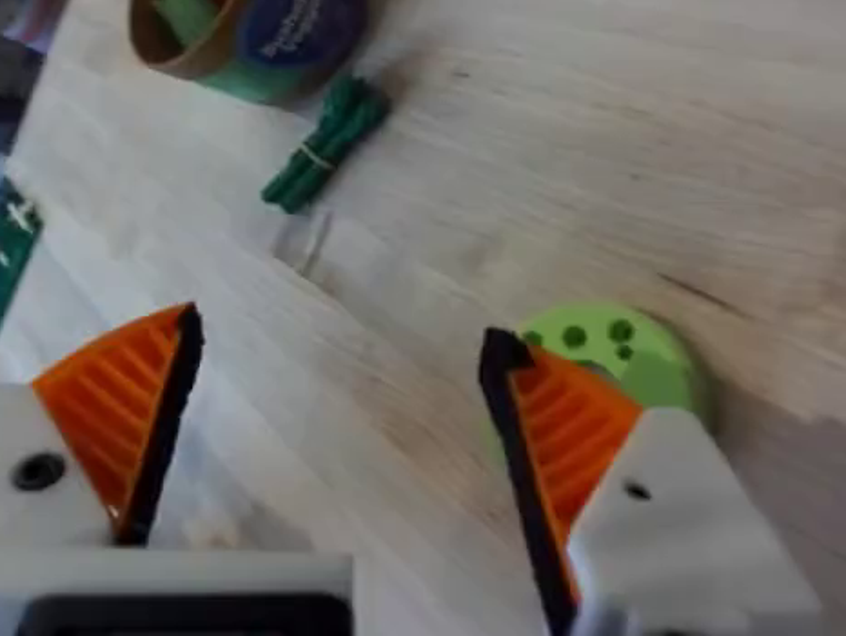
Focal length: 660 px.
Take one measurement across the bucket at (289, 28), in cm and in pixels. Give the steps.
True size ≈ 14.9 cm
Edge pixels: (133, 42), (358, 42)
Size in the image = 358 − 133 = 225 px
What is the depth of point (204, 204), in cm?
51.8
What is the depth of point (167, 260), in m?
0.539
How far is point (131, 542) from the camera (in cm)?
13.5
